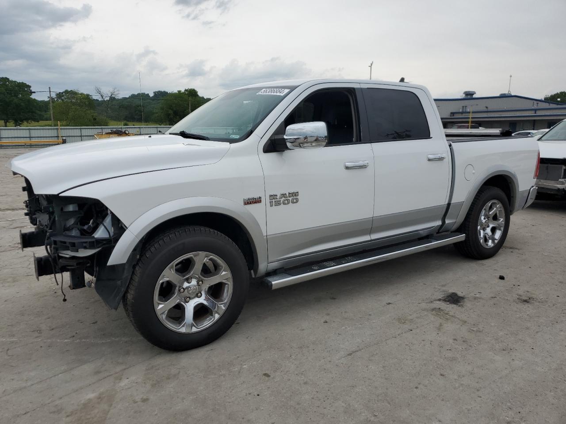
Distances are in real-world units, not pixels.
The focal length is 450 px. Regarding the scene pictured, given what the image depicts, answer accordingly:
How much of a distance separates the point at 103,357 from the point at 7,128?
44.8 m

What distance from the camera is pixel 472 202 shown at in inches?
205

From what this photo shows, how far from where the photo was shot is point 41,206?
3336 mm

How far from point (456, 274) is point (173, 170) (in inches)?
135

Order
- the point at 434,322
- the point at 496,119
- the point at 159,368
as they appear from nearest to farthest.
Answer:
the point at 159,368 → the point at 434,322 → the point at 496,119

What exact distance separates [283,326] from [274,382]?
85 centimetres

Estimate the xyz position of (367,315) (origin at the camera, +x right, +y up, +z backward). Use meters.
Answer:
(0.74, -0.90, -3.94)

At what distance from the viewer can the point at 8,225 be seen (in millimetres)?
7309

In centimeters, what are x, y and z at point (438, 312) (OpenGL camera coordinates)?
(138, -89, -402)

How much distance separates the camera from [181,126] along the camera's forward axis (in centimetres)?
446

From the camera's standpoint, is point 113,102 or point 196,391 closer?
point 196,391

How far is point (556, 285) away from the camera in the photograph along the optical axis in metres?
4.68

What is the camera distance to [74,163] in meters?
3.00

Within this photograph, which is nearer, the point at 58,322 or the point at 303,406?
the point at 303,406

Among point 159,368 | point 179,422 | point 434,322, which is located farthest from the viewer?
point 434,322

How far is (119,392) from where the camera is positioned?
2.84m

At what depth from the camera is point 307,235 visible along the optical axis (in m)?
3.82

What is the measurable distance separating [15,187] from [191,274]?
11.2 m

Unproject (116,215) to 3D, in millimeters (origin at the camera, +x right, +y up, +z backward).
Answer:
(-1061, -24, -2889)

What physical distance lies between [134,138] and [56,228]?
3.93 feet

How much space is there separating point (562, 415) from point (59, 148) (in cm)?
399

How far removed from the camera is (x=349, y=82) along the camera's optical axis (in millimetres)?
4195

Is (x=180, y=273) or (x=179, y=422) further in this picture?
(x=180, y=273)
